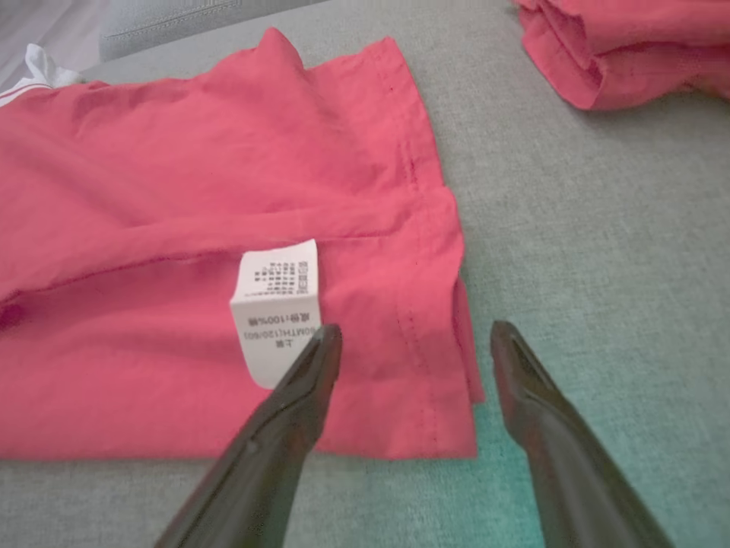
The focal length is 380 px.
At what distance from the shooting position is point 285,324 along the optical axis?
0.116m

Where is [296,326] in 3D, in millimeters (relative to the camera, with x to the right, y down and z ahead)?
(-21, 16, 116)

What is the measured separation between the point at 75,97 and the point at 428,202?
245 mm

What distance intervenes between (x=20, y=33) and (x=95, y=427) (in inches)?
102.88

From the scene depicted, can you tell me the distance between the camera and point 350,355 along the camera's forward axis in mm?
120

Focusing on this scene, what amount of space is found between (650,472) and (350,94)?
213 millimetres

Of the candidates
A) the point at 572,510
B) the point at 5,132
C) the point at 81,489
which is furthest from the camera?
the point at 5,132

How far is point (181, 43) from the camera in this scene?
1.075 ft

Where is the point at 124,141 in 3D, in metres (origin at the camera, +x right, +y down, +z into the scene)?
(-0.136, -0.075, 0.232)

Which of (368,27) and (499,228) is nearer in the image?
(499,228)

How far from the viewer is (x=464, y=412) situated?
0.106 meters

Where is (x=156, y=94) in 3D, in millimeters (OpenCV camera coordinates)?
(-125, -108, 247)

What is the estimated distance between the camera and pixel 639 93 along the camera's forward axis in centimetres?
15.4

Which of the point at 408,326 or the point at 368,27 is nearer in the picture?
the point at 408,326

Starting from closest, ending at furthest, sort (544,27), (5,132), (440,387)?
(440,387)
(544,27)
(5,132)

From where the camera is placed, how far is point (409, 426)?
0.112 m

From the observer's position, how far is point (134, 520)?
12.8 cm

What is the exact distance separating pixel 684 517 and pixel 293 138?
21.2 centimetres

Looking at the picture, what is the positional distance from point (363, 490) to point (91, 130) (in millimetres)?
259

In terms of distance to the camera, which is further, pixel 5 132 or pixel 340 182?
pixel 5 132

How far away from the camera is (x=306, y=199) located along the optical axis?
0.169 metres

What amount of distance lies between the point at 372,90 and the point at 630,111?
129mm

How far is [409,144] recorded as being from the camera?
17.1 centimetres
